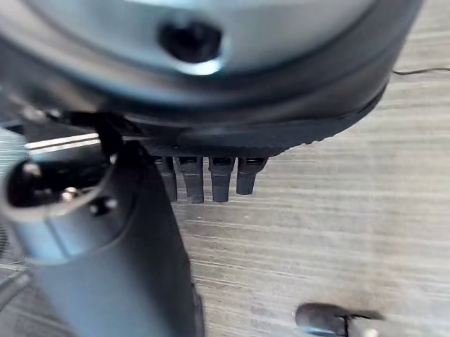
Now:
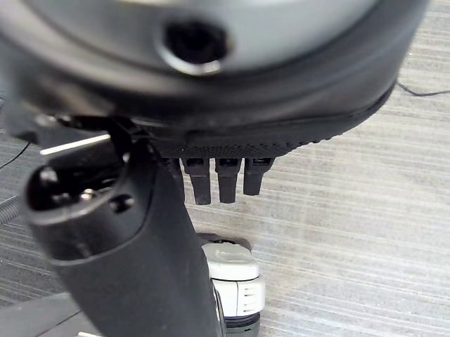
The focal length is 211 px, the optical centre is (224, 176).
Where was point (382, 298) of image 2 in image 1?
out of view
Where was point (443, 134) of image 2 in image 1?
out of view
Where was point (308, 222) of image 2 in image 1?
[377, 232]
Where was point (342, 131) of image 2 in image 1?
on the gripper
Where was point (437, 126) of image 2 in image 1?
out of view
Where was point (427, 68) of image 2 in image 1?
out of view
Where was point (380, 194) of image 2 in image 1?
out of view
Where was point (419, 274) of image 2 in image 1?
out of view
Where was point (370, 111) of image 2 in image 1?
on the gripper
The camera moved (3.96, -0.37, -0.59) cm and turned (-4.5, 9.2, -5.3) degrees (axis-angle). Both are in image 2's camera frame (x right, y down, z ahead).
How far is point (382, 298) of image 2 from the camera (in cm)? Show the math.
In image 1: out of view, so can't triangulate
Depth ≈ 52.8 cm
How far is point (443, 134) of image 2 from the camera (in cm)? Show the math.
In image 1: out of view, so can't triangulate
Depth ≈ 54.9 cm
